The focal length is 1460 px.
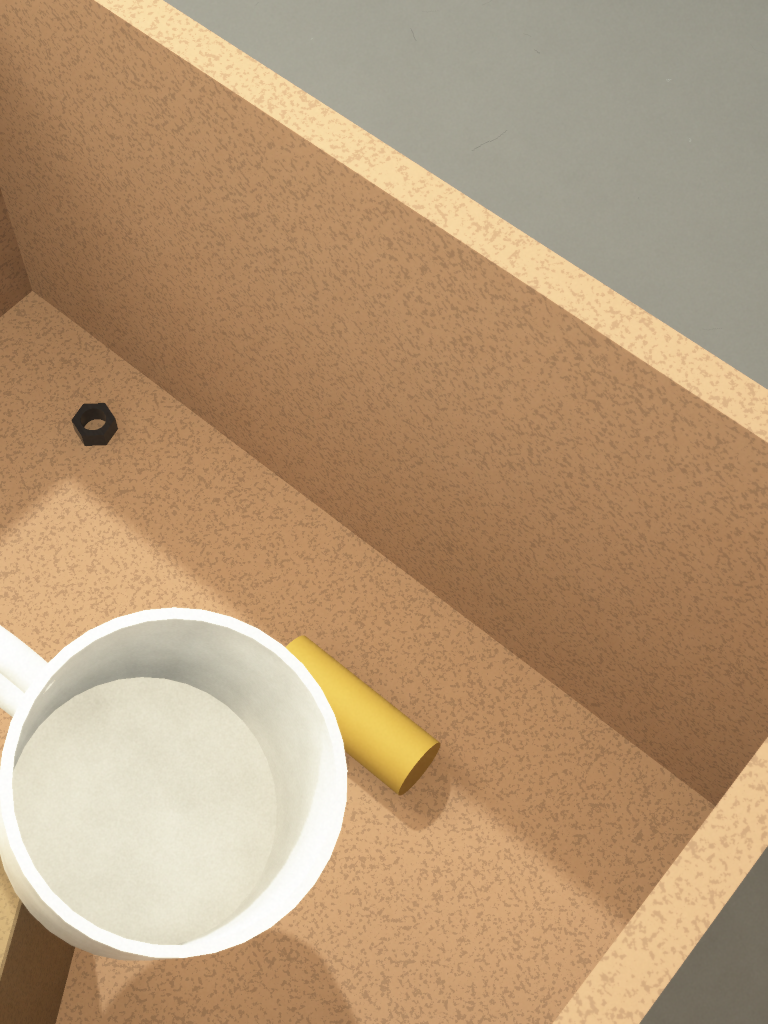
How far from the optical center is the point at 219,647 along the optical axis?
414 millimetres

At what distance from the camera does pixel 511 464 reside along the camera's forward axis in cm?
47.1

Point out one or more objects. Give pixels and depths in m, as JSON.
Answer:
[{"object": "nut", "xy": [90, 415], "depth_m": 0.624}]

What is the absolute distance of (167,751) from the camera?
0.46 meters

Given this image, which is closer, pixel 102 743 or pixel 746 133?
pixel 102 743

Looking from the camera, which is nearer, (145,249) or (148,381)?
(145,249)

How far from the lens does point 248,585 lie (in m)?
0.59

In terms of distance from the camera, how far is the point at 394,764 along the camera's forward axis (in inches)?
20.94

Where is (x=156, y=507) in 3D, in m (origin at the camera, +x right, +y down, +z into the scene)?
(-0.094, -0.002, 0.607)

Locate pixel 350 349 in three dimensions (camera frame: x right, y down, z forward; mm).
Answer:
(-11, -55, 491)

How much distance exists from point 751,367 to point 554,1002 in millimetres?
292

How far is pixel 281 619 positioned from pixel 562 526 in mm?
150

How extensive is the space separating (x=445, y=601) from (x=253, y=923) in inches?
9.22

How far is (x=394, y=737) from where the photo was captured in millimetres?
534

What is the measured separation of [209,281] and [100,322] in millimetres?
118

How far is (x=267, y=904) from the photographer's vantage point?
397mm

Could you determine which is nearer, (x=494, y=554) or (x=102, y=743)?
(x=102, y=743)

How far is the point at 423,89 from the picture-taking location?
0.73m
